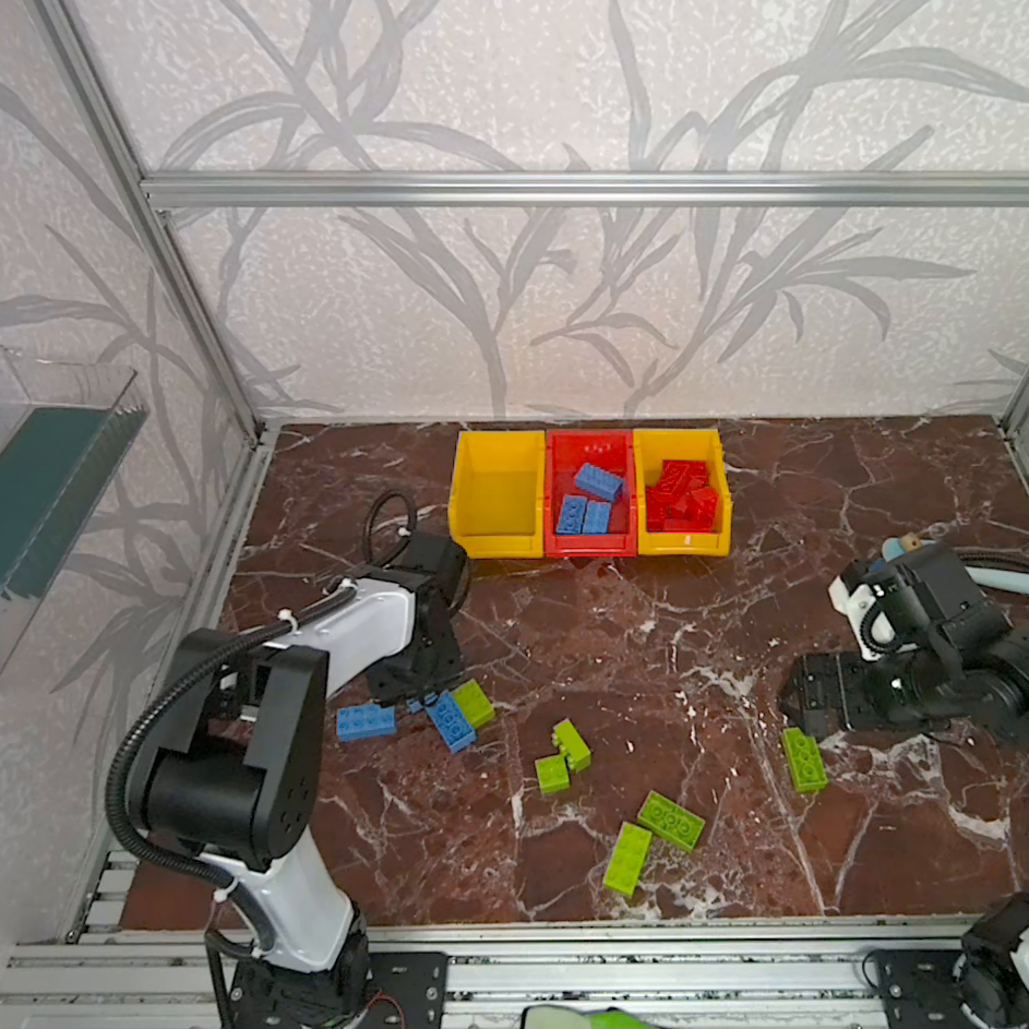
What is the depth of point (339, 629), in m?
0.582
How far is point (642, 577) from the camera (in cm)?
105.5
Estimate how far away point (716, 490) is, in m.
1.068
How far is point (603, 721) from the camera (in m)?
0.929
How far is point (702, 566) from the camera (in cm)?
106.8
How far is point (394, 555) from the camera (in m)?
0.807
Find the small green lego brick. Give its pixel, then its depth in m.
(552, 774), 0.874 m
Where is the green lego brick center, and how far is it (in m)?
(567, 740), 0.887 m
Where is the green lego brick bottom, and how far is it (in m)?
(629, 854), 0.817 m
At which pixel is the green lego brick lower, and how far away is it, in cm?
(660, 813), 84.1 cm
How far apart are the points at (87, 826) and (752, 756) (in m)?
0.744
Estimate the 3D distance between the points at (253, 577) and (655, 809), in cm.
59.7
